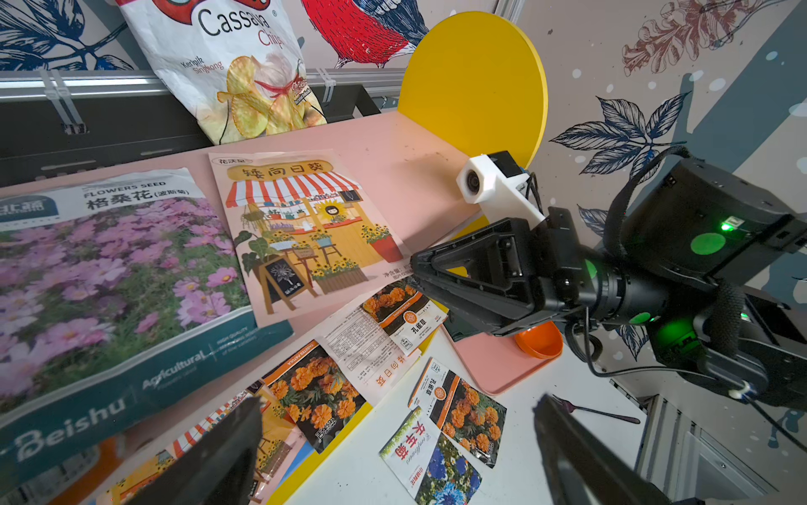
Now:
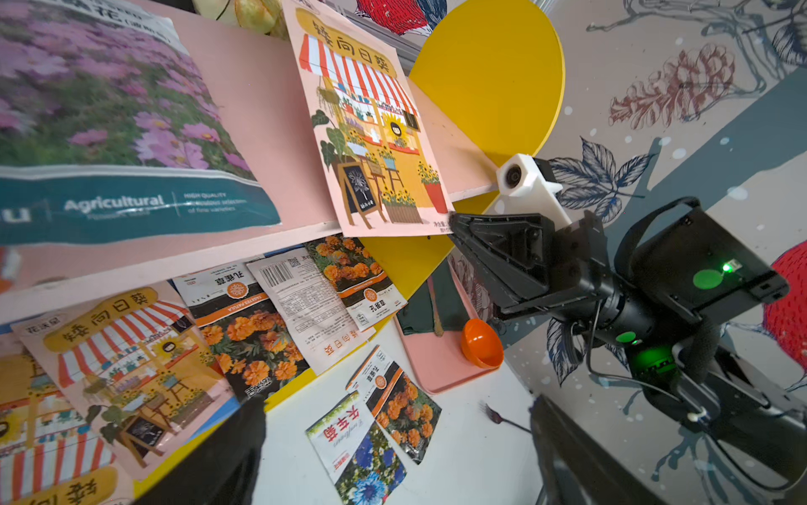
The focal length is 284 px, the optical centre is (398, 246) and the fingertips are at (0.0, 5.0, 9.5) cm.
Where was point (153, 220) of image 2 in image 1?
[199, 372]
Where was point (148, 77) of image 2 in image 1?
[177, 244]
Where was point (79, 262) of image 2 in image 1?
[160, 424]
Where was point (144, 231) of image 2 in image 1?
[195, 384]
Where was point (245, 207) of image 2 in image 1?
[264, 332]
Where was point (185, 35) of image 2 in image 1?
[199, 176]
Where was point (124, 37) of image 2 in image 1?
[156, 212]
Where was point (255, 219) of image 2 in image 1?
[273, 338]
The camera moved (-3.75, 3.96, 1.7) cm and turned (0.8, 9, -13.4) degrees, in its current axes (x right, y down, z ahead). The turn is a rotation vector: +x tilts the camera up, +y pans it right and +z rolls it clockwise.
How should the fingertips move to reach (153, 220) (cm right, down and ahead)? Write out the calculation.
Match in image 1: (199, 372)
Lens distortion: small, but non-square pixels can throw off triangulation
Depth by eye ≈ 9.6 cm
Right of the camera = (x − centre x) × depth / focal length = (153 − 398) × 9.6 / 284 = -8.3 cm
Down from the camera = (y − centre y) × depth / focal length = (220 − 246) × 9.6 / 284 = -0.9 cm
Offset = (right, down, depth) − fingertips = (-8.3, -0.9, 9.6) − (0.0, 5.0, 9.5) = (-8.3, -5.9, 0.1) cm
Between the fingers? no
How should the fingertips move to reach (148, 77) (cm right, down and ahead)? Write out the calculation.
Match in image 1: (177, 244)
Lens distortion: small, but non-square pixels can throw off triangulation
Depth by eye ≈ 12.8 cm
Right of the camera ≈ -11.3 cm
Down from the camera ≈ -7.2 cm
Offset = (right, down, depth) − fingertips = (-11.3, -7.2, 12.8) − (0.0, 5.0, 9.5) = (-11.3, -12.2, 3.3) cm
Between the fingers? no
